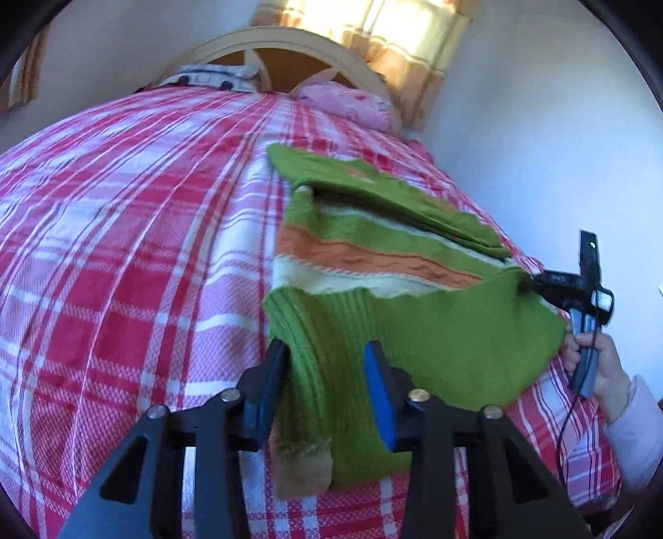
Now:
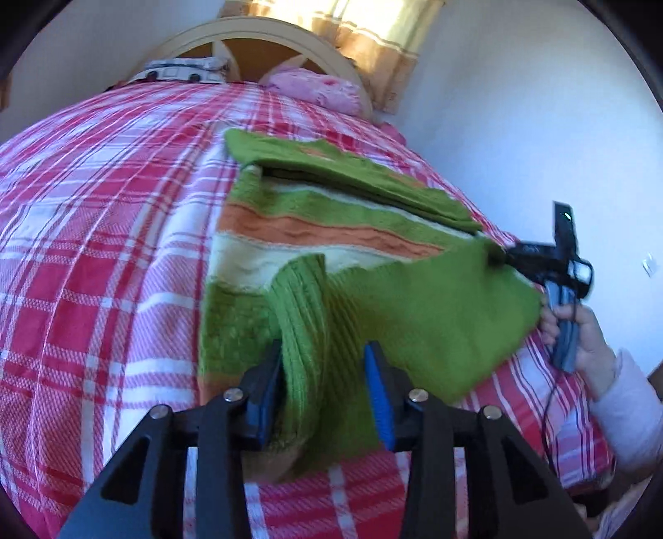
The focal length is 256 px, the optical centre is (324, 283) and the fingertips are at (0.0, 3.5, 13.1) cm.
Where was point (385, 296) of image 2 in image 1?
[428, 322]
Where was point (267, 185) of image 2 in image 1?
[318, 207]
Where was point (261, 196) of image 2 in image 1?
[315, 219]
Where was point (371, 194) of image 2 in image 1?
[412, 219]
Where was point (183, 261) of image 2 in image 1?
[245, 282]
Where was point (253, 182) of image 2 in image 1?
[307, 204]
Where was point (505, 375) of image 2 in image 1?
[528, 399]
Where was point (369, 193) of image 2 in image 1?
[411, 218]
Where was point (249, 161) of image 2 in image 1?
[300, 181]
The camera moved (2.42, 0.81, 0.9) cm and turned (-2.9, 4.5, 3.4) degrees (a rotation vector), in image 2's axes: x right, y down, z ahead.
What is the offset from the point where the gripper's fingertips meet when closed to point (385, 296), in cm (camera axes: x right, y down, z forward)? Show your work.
Match in image 1: (428, 322)
Lens distortion: too large to triangulate
Estimated depth: about 16.5 cm
Right of the camera = (x - centre x) * depth / focal length = (385 - 324) * 16.5 / 256 = 3.9 cm
Down from the camera = (y - centre y) * depth / focal length = (296 - 283) * 16.5 / 256 = 0.8 cm
Offset = (right, down, depth) - fingertips = (3.9, 0.8, 16.5) - (0.0, 3.5, 13.1) = (3.9, -2.7, 3.4) cm
If I closed now, would that point be between the fingertips? no
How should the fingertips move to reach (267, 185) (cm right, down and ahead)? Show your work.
Match in image 1: (318, 207)
Lens distortion: too large to triangulate
Estimated depth: about 22.1 cm
Right of the camera: about -5.3 cm
Down from the camera: about -9.1 cm
Offset = (right, down, depth) - fingertips = (-5.3, -9.1, 22.1) - (0.0, 3.5, 13.1) = (-5.3, -12.6, 9.0) cm
If I closed now, would that point be between the fingertips? no
